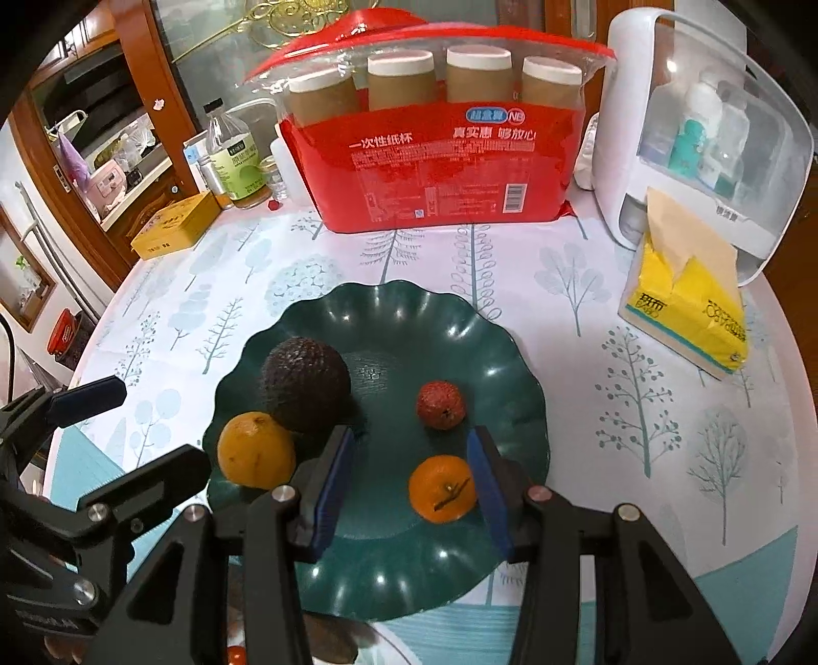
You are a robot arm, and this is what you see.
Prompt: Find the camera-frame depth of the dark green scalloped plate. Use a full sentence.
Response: Relative to the camera, the dark green scalloped plate sits at a depth of 151 mm.

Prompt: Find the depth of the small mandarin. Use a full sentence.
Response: Relative to the camera, the small mandarin sits at a depth of 154 mm.

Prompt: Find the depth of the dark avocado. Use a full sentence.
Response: Relative to the camera, the dark avocado sits at a depth of 175 mm.

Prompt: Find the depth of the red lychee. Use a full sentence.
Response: Relative to the camera, the red lychee sits at a depth of 186 mm.

